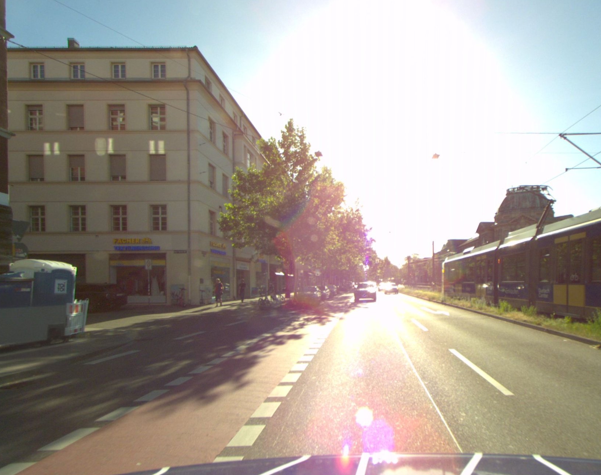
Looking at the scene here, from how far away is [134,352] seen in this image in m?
9.71

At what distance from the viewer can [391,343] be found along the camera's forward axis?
8.36 m

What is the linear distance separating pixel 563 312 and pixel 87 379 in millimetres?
12031

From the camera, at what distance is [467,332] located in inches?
365

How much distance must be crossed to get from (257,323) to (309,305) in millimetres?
8197

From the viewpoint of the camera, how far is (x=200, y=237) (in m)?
24.7

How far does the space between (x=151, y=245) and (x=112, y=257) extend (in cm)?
277

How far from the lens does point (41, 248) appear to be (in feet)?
87.4

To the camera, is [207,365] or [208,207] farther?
[208,207]

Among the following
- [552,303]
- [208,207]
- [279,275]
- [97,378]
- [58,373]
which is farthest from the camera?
[279,275]

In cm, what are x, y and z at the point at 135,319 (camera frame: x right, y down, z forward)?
(-740, 394, 1702)

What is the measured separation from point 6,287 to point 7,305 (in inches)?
17.9

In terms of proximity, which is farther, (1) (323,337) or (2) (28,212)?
(2) (28,212)

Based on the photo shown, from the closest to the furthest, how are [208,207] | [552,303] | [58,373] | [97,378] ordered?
[97,378], [58,373], [552,303], [208,207]

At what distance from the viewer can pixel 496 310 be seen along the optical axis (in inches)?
509

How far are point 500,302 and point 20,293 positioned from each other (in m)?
15.6

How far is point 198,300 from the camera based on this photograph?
78.7 feet

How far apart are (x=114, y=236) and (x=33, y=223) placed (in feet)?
19.2

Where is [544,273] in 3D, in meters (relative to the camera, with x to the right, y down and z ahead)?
(8.24, 1.12, 9.82)

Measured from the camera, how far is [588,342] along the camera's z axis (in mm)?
6158

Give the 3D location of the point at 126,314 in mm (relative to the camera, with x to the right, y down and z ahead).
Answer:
(-9378, 4484, 20589)

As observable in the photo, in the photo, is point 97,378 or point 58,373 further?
point 58,373

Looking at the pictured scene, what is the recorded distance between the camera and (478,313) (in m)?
12.9
